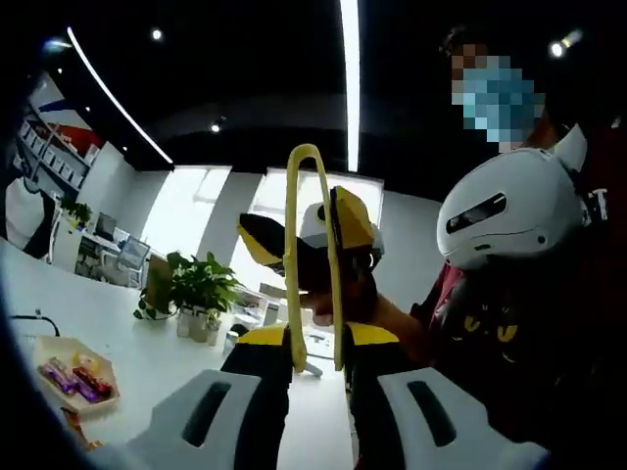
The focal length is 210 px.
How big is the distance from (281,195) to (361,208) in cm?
272.5

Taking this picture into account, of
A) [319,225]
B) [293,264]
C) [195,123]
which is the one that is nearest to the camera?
[293,264]

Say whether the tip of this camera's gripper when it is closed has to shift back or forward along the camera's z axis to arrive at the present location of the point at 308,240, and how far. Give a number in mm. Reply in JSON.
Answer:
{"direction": "forward", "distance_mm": 106}

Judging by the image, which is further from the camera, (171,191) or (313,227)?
(171,191)

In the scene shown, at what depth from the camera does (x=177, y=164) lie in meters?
3.15

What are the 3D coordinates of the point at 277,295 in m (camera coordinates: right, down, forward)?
(-0.363, 0.545, 1.714)

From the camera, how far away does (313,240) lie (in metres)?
0.23

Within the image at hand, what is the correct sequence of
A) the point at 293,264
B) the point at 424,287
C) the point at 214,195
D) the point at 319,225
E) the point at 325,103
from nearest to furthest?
1. the point at 293,264
2. the point at 319,225
3. the point at 325,103
4. the point at 424,287
5. the point at 214,195

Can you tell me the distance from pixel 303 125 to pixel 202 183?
2024 mm

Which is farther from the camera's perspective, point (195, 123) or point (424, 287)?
point (195, 123)

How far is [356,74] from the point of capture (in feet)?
3.80

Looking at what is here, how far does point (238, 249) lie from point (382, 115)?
233.0 cm

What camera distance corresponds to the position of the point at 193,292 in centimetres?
69.1

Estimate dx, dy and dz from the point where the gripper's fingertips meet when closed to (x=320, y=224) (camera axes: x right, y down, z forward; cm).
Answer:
(0.4, -5.9, 10.6)

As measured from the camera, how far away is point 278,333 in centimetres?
9.4

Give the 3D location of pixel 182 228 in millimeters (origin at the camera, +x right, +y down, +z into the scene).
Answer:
(-2182, -65, 2770)

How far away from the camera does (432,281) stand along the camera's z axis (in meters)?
2.10

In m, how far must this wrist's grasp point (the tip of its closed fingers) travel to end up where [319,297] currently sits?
0.08

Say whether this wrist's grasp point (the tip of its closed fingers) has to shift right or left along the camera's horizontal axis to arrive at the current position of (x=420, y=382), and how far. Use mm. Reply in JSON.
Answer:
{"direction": "right", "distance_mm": 39}

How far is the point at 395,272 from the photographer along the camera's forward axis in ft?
7.20

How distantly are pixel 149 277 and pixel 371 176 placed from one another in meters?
2.63

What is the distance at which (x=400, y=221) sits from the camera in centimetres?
239.5

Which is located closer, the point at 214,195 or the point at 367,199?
the point at 367,199

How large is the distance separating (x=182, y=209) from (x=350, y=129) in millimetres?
2906

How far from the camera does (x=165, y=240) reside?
273.2cm

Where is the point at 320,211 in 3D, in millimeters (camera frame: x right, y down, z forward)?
(2, -25, 236)

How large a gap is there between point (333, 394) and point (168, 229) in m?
3.51
